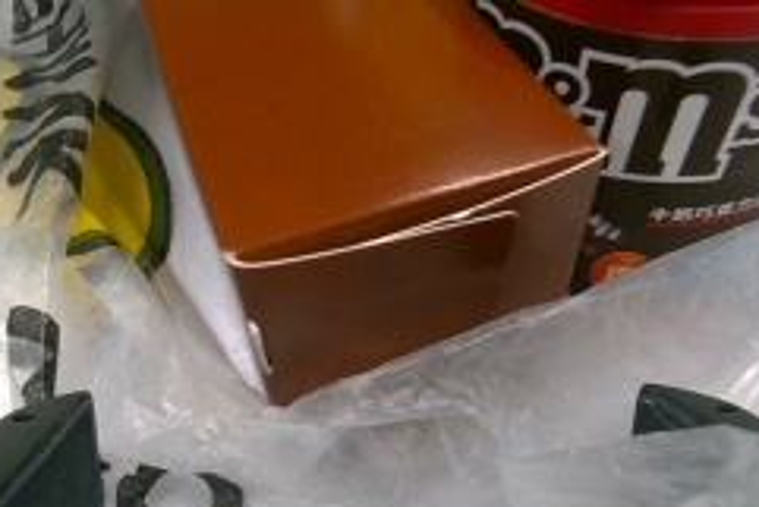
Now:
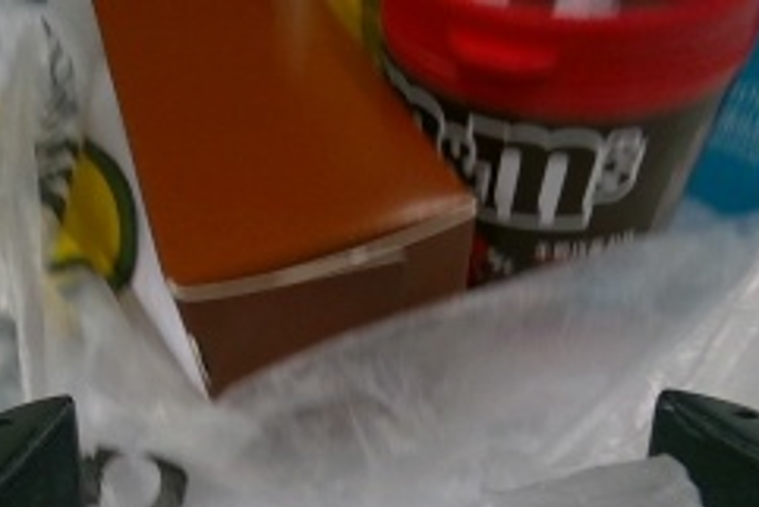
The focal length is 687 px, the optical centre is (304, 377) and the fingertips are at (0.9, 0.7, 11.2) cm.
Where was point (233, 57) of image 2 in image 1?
out of view
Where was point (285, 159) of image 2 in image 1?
[356, 101]
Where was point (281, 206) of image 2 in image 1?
[357, 155]
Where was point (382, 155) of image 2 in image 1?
[479, 96]
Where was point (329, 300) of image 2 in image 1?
[420, 267]
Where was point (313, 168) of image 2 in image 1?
[392, 111]
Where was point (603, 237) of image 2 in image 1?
[733, 202]
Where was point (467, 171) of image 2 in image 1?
[575, 118]
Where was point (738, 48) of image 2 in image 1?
out of view
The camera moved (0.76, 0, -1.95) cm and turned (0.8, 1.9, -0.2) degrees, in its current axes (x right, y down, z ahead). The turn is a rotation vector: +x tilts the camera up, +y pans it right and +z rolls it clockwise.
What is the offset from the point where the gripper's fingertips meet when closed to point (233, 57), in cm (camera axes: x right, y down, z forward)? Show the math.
Same point in image 1: out of view, so can't triangulate
Depth by eye ≈ 13.3 cm
Right of the camera = (x - centre x) · depth / focal length = (233 - 304) · 13.3 / 687 = -1.4 cm
Down from the camera = (y - centre y) · depth / focal length = (57 - 377) · 13.3 / 687 = -6.2 cm
Offset = (right, down, depth) - fingertips = (-1.4, -6.2, 13.3) - (0.9, 0.7, 11.2) = (-2.3, -6.9, 2.1) cm
Between the fingers? no
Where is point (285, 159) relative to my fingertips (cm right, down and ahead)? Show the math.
Same point in image 1: (356, 101)
Lens distortion: small
Without the rotation = (356, 101) rotated by (-0.8, -1.9, 0.2) degrees = (334, 113)
Shift in x = 334 - 285 = 49 px
Pixels from centre = 334 - 304 = 30 px
Depth = (focal length · move right - pixels from centre · move ahead) / shift = (687 · 0.76 - 30 · (-1.95)) / 49 = (522.12 - (-58.5)) / 49 = 580.62 / 49 = 11.8 cm
Right of the camera = (x - centre x) · depth / focal length = (285 - 304) · 11.8 / 687 = -0.3 cm
Down from the camera = (y - centre y) · depth / focal length = (159 - 377) · 11.8 / 687 = -3.7 cm
Offset = (right, down, depth) - fingertips = (-0.3, -3.7, 11.8) - (0.9, 0.7, 11.2) = (-1.2, -4.4, 0.6) cm
Between the fingers? no
